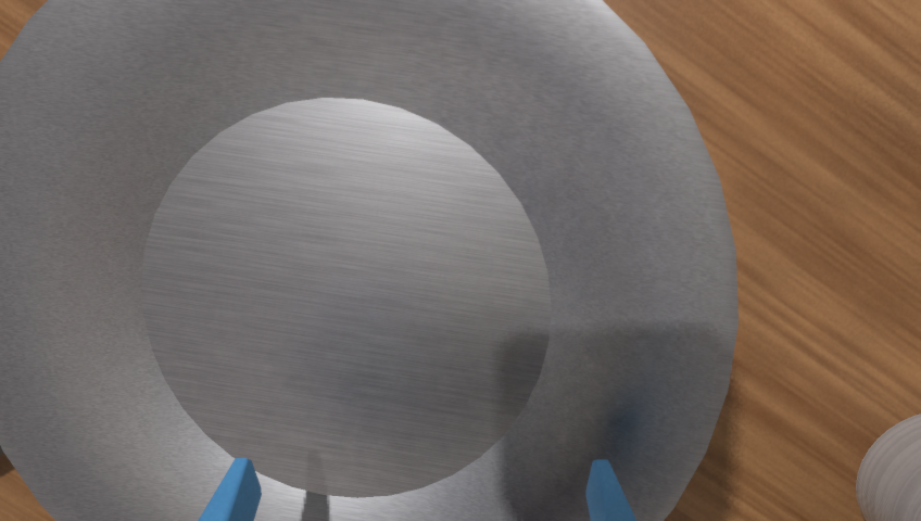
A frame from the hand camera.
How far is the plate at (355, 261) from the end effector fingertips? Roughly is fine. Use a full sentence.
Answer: The plate at (355, 261) is located 56 mm from the end effector's fingertips.
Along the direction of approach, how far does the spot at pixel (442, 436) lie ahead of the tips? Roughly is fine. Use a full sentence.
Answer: The spot at pixel (442, 436) lies ahead of the gripper tips, along the gripper axis, by 24 mm.
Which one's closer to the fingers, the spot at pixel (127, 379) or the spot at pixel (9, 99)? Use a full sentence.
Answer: Relative to the fingertips, the closer of the spot at pixel (127, 379) and the spot at pixel (9, 99) is the spot at pixel (127, 379).
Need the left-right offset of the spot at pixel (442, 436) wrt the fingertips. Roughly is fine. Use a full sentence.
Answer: The left/right gap between the gripper fingers and the spot at pixel (442, 436) measures 3 mm to the right.
